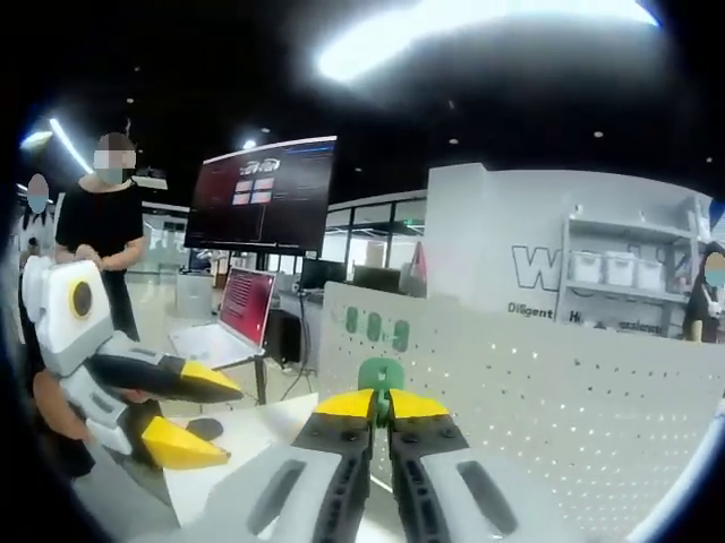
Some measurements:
Need depth of point 399,178 from the camera. Tell me briefly.
I'd say 3.47 metres.

Need depth of point 348,212 from the camera. Tell me briefly.
I'd say 4.80 metres.

Need depth of point 293,127 from the camera. Tell me briefly.
I'd say 2.26 metres.

Need depth of point 378,319 from the camera. Tell me briefly.
I'd say 0.35 metres.

Need depth of point 400,128 from the camera. Tell me briefly.
I'd say 2.25 metres.

Need depth of point 475,167 from the camera. Tell me briefly.
I'd say 2.53 metres.

Depth estimate for point 341,379, please. Tell me briefly.
0.41 metres.

how far is point 475,167 from point 400,128 in real life
Tell me briefly.
roughly 1.03 metres

